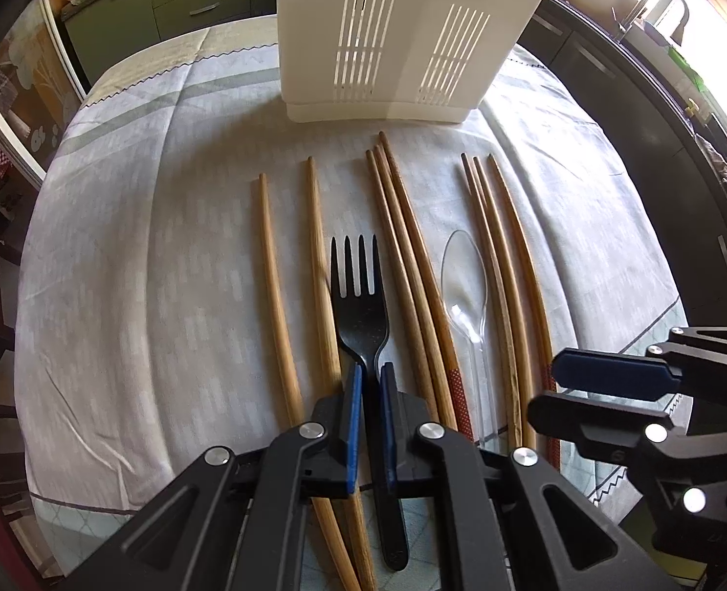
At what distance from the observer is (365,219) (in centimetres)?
15.3

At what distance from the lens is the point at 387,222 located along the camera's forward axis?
150 mm

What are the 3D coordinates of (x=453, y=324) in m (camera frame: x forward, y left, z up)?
(0.143, -0.044, -0.014)

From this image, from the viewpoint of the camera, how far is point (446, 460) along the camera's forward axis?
6.5cm

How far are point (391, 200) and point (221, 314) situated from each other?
0.104 metres

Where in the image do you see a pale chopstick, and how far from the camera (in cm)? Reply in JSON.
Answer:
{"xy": [318, 273], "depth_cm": 13.7}

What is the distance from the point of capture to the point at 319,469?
0.068 m

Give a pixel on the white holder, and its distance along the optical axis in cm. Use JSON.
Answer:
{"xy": [396, 53], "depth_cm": 12.4}

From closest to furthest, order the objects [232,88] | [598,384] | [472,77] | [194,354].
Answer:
[598,384] < [194,354] < [472,77] < [232,88]

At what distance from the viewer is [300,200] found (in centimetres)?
15.1

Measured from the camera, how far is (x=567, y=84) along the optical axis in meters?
0.287

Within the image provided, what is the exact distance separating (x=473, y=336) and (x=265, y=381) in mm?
101

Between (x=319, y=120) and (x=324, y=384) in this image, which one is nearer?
(x=324, y=384)

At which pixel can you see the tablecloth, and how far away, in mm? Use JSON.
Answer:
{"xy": [127, 273], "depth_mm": 126}

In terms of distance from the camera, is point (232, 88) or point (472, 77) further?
point (232, 88)

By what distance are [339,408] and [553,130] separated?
0.980ft

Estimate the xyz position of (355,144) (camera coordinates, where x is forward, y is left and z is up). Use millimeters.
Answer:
(168, 5, 92)

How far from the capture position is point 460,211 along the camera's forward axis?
0.163m

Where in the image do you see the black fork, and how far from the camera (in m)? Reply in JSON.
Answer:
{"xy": [359, 302], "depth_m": 0.136}

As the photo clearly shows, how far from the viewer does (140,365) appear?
0.115 m

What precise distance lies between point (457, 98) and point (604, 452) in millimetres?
206
